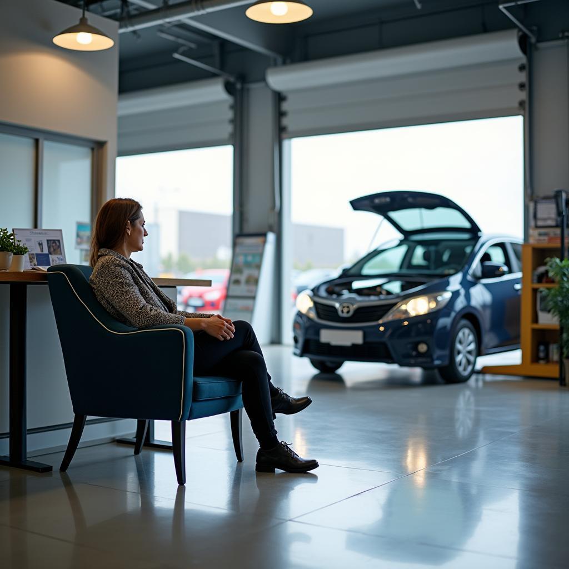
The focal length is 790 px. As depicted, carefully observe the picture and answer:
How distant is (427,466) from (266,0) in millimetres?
3028

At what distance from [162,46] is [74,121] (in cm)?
467

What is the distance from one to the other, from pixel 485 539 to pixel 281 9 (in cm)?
360

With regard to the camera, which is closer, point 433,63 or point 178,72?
point 433,63

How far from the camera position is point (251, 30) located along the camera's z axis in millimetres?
9219

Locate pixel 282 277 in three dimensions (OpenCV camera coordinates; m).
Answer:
(-0.03, -0.09, 10.19)

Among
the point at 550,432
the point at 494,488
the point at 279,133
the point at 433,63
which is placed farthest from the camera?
the point at 279,133

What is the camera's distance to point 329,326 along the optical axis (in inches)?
245

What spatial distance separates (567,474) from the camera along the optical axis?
3297 millimetres

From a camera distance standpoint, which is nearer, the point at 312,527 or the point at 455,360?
the point at 312,527

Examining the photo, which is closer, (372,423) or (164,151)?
(372,423)

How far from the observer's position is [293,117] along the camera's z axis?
32.6 feet

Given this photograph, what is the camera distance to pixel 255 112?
10273 mm

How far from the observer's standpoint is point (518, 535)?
2.46 meters

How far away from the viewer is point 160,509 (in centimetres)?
275

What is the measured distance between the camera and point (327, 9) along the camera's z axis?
362 inches

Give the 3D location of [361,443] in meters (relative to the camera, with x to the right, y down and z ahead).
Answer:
(0.38, 0.79, 3.91)

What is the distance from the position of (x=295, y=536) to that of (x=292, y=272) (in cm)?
784

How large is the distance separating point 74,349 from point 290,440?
4.31ft

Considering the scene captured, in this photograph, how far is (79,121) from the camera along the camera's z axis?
21.4 feet

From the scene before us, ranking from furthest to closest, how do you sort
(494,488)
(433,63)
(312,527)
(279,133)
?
(279,133), (433,63), (494,488), (312,527)

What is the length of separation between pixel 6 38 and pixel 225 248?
5631mm

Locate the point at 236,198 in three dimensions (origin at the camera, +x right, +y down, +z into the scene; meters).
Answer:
(-0.63, -1.13, 10.36)
